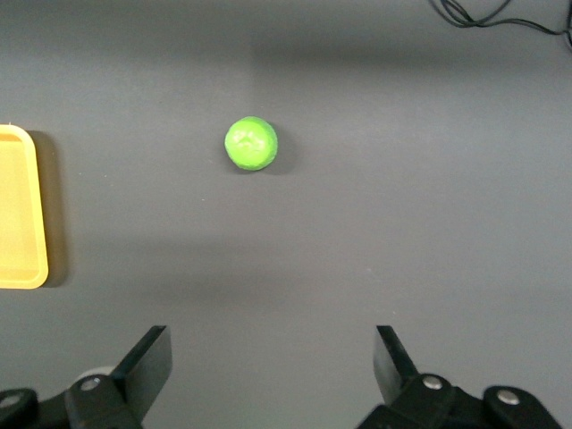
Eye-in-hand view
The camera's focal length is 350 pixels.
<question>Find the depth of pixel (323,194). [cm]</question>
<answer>54.7</answer>
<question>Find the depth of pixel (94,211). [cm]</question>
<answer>56.9</answer>
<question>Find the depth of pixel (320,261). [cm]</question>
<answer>56.8</answer>
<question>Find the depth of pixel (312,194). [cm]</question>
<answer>54.8</answer>
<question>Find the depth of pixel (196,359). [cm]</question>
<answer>61.3</answer>
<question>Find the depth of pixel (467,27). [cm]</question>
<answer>49.3</answer>
